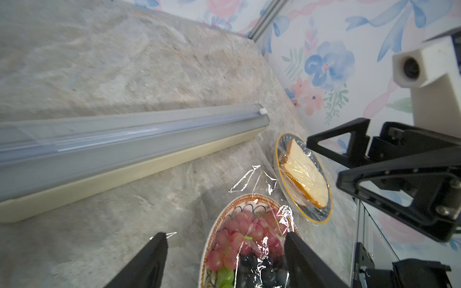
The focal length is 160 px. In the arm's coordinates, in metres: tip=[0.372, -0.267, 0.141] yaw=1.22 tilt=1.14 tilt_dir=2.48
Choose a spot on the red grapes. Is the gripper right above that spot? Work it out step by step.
Red grapes: at (239, 224)
Going straight down, the gripper lands at: (165, 247)
Offset right in the picture ≈ 0.079 m
Offset up in the picture ≈ 0.025 m
Picture right, in the arm's axes = (cos(yaw), sin(yaw)) = (cos(1.22), sin(1.22)) = (0.344, 0.939)
Picture up, in the arm's axes = (-sin(yaw), cos(yaw)) = (-0.939, 0.344)
Move = offset right × picture right + offset up × picture up = 0.079 × (0.344, 0.939) + 0.025 × (-0.939, 0.344) = (0.004, 0.083) m
New position = tip + move = (0.372, -0.267) + (0.004, 0.083) = (0.376, -0.184) m
Length of the move = √(0.004² + 0.083²) = 0.083 m
Lined up (within 0.02 m)? 0.083 ≥ 0.02, so no
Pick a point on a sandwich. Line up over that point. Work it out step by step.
Sandwich: at (306, 174)
Going straight down, the gripper lands at: (165, 247)
Offset right in the picture ≈ 0.269 m
Offset up in the picture ≈ 0.135 m
Picture right, in the arm's axes = (cos(yaw), sin(yaw)) = (cos(1.22), sin(1.22)) = (0.344, 0.939)
Picture up, in the arm's axes = (-sin(yaw), cos(yaw)) = (-0.939, 0.344)
Move = offset right × picture right + offset up × picture up = 0.269 × (0.344, 0.939) + 0.135 × (-0.939, 0.344) = (-0.034, 0.299) m
New position = tip + move = (0.372, -0.267) + (-0.034, 0.299) = (0.338, 0.032) m
Length of the move = √((-0.034)² + 0.299²) = 0.301 m
Lined up before the move (within 0.02 m)? 0.301 ≥ 0.02, so no
